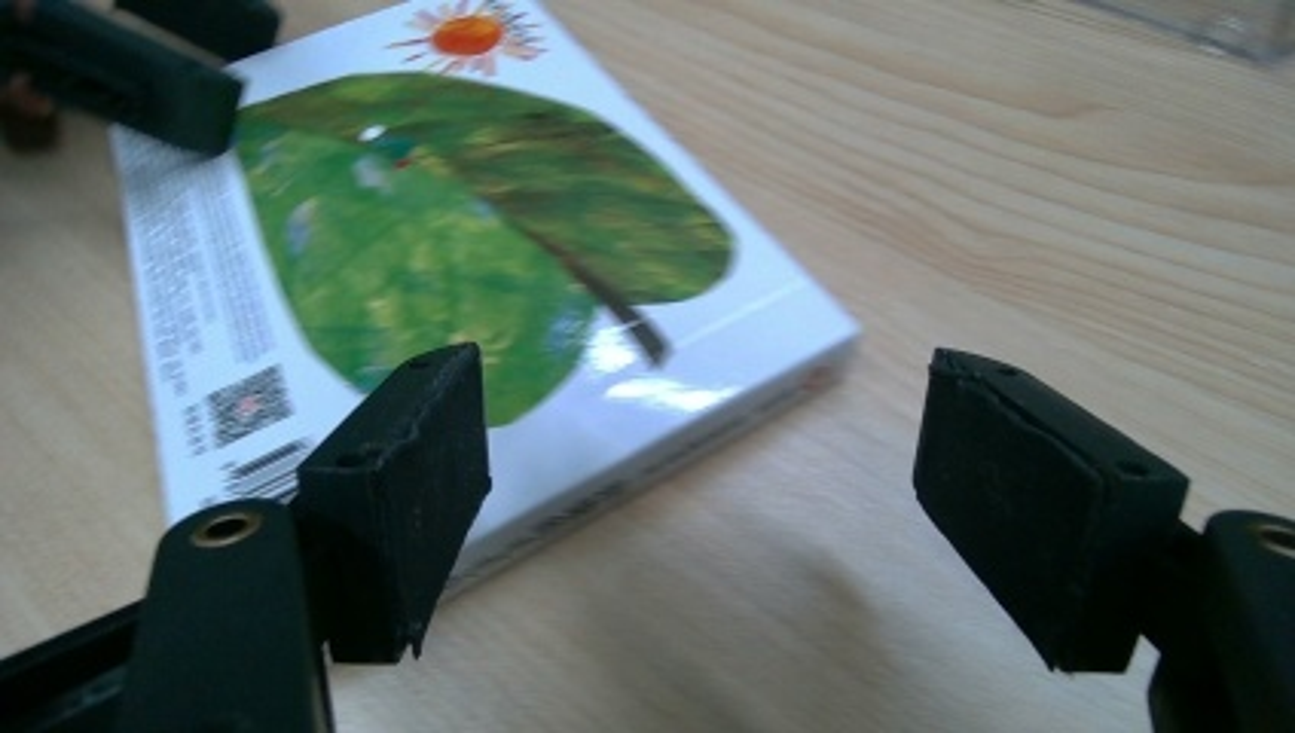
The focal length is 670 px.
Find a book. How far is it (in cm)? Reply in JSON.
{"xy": [447, 200], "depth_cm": 16.1}
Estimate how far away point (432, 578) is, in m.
0.077
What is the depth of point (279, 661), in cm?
4.9
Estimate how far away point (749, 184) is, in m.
0.176
